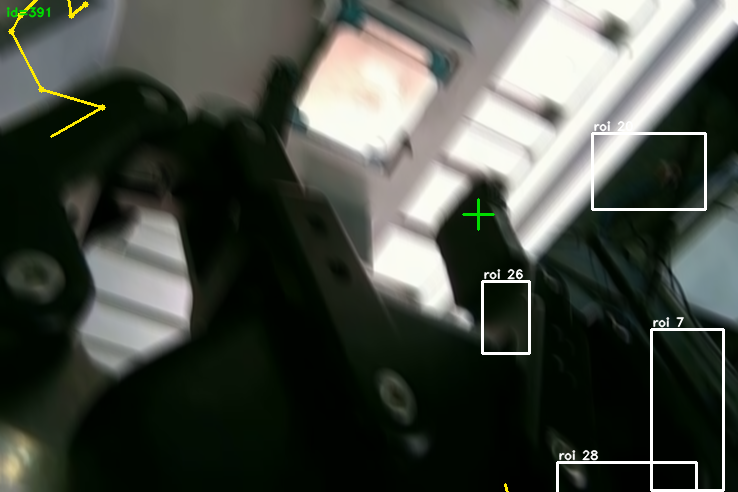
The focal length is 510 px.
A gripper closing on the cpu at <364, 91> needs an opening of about 0.043 m.
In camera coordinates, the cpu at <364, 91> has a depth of 0.191 m.
